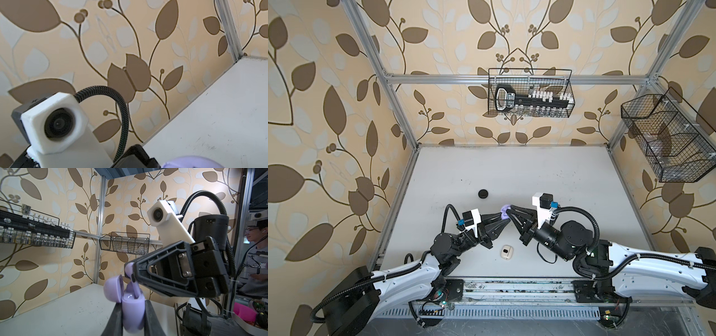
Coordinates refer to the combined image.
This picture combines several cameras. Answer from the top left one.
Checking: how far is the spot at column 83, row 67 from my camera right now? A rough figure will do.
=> about 646 mm
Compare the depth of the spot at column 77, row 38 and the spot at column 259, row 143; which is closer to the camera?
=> the spot at column 259, row 143
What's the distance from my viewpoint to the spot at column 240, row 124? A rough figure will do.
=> about 531 mm
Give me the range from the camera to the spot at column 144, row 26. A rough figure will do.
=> about 690 mm
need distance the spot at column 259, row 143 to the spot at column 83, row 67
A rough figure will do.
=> about 512 mm
